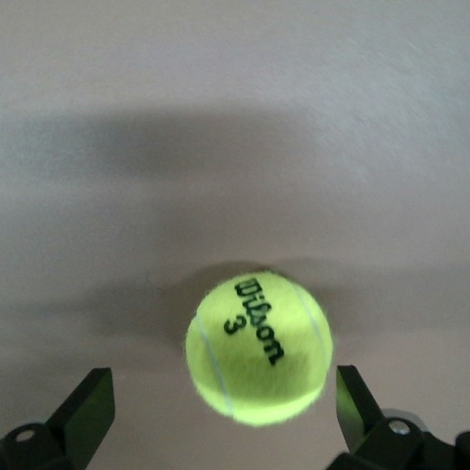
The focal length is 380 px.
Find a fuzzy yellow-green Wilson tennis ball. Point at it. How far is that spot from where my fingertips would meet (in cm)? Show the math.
Where the fingertips would meet: pixel (225, 374), depth ≈ 16.4 cm
Fuzzy yellow-green Wilson tennis ball: pixel (259, 340), depth ≈ 15.3 cm
Forward = object depth − fingertip depth = 15.3 − 16.4 = -1.1 cm
Right of the fingertips ≈ 1.5 cm
Down from the fingertips ≈ -1.8 cm
Distance = √(forward² + right² + down²) = √((-1.1)² + 1.5² + (-1.8)²) = 2.6 cm
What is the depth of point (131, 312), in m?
0.217
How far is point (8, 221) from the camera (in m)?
0.205
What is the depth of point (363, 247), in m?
0.202
